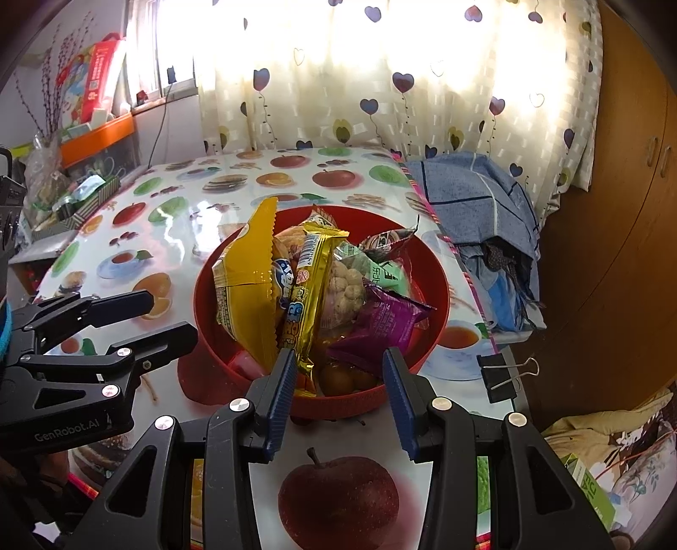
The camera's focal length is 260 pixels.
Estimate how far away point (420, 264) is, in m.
0.250
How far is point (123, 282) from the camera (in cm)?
26.8
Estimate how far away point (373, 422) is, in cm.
18.0
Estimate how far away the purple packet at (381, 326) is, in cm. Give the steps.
Real span ≈ 5.9 cm
Edge pixels: (359, 368), (399, 295)
Span in pixels = √((399 − 359)² + (368 − 295)²) = 83 px
Depth = focal length × real span ÷ span in pixels = 260 × 5.9 ÷ 83 = 18.5 cm
